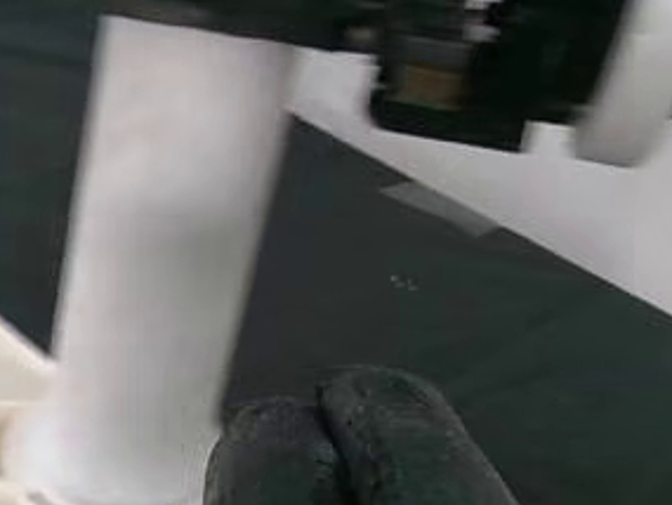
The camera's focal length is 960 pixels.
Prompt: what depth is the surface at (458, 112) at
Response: 14.8 centimetres.

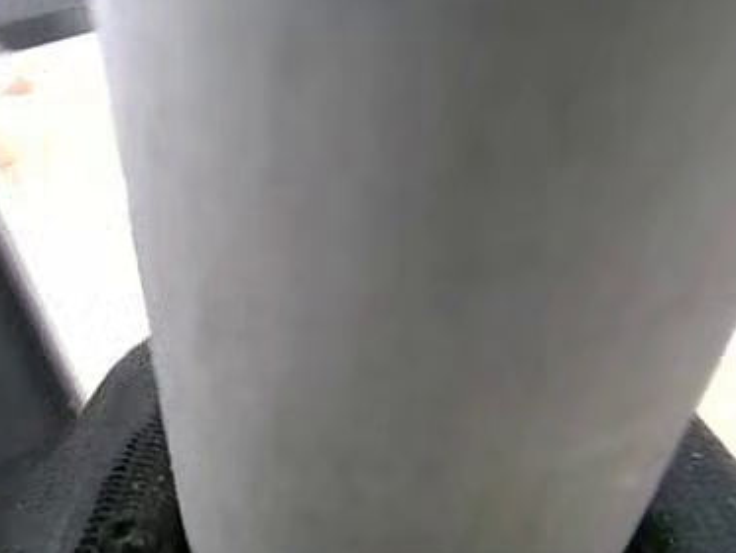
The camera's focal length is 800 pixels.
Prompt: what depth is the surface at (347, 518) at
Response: 5.4 centimetres.

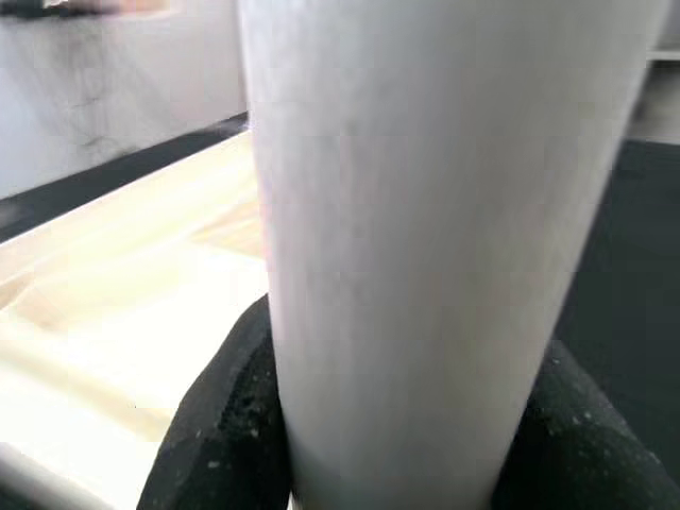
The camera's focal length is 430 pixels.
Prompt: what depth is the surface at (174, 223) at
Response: 35.7 centimetres.

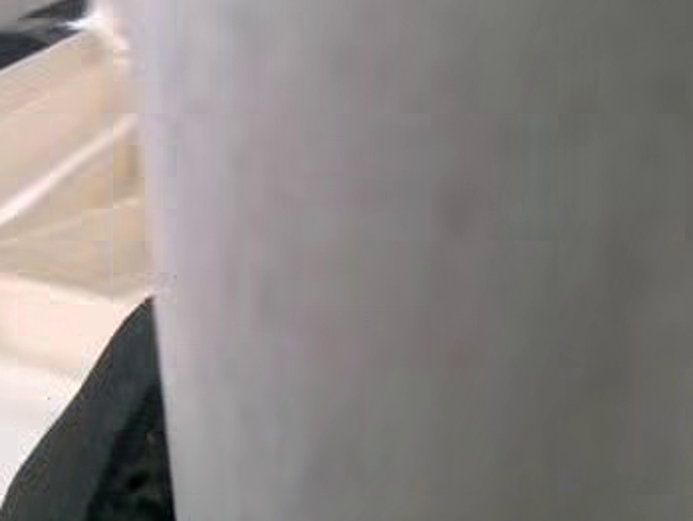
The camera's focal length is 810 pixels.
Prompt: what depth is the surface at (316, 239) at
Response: 5.1 centimetres.

